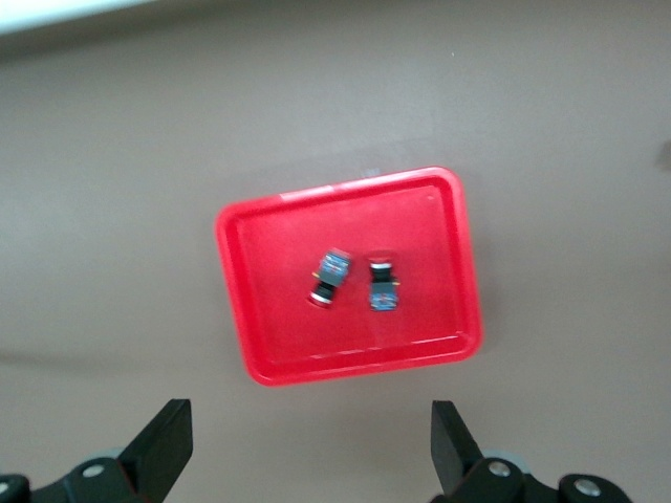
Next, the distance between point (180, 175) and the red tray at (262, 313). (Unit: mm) 227 millimetres
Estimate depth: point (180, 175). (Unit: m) 0.568 metres
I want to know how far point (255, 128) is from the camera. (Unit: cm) 55.0 centimetres
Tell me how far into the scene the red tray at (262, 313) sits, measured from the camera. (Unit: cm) 58.7 centimetres
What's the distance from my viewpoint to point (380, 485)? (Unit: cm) 61.6 centimetres
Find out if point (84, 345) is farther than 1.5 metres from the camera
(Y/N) N
